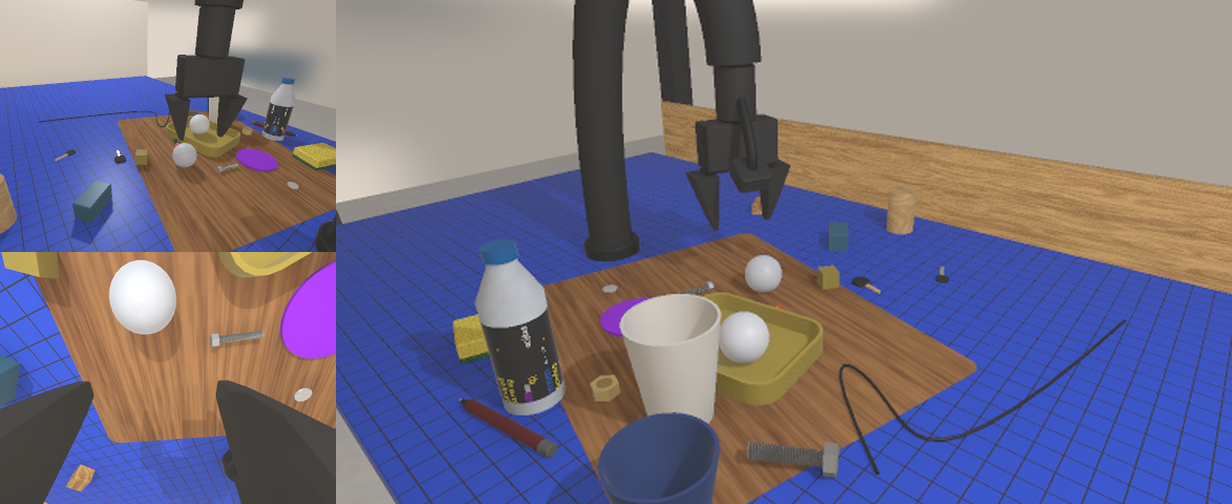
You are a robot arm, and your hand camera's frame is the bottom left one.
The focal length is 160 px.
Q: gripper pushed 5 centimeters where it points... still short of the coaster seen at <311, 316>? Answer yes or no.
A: yes
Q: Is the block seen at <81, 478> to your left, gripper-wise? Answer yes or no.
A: yes
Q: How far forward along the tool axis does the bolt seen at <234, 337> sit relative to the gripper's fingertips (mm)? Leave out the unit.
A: 80
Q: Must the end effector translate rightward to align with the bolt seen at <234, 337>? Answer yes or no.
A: yes
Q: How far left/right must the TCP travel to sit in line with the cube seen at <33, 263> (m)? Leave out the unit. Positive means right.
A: -0.093
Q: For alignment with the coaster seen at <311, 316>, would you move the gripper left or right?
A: right
